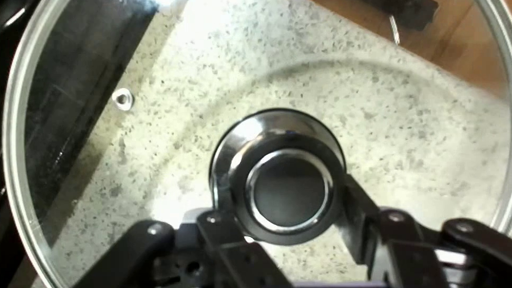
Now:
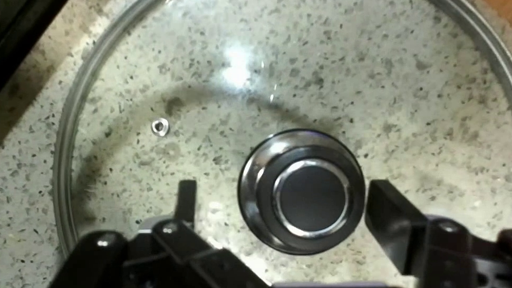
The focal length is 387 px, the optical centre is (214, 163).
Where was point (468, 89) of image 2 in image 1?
[409, 128]
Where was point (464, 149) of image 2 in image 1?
[413, 175]
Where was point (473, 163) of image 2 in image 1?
[422, 185]
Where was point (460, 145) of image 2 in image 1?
[409, 172]
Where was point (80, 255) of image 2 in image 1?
on the gripper
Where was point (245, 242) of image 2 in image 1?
hidden
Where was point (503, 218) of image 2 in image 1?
hidden
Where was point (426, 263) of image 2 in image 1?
on the gripper
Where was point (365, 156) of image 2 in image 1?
hidden
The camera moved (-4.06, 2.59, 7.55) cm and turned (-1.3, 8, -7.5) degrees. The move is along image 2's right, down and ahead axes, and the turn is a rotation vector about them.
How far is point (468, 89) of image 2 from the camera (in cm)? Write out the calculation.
Same point in image 1: (409, 128)
Lens distortion: small
With the camera's turn undone = (409, 128) rotated by (1.3, -8, 7.5) degrees = (349, 142)
Parallax in x = 349 − 468 = -119 px
Pixels from centre = 349 − 214 = 135 px
Depth = (focal length × move right − pixels from centre × move ahead) ÷ parallax = (387 × (-4.06) − 135 × 7.55) ÷ (-119) = (-1571.22 − 1019.25) ÷ (-119) = -2590.47 ÷ (-119) = 21.8 cm
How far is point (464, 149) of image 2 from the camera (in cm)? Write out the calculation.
Same point in image 1: (413, 175)
Lens distortion: small
With the camera's turn undone = (413, 175) rotated by (1.3, -8, 7.5) degrees = (346, 187)
Parallax in x = 346 − 464 = -118 px
Pixels from centre = 346 − 214 = 132 px
Depth = (focal length × move right − pixels from centre × move ahead) ÷ parallax = (387 × (-4.06) − 132 × 7.55) ÷ (-118) = (-1571.22 − 996.6) ÷ (-118) = -2567.82 ÷ (-118) = 21.8 cm
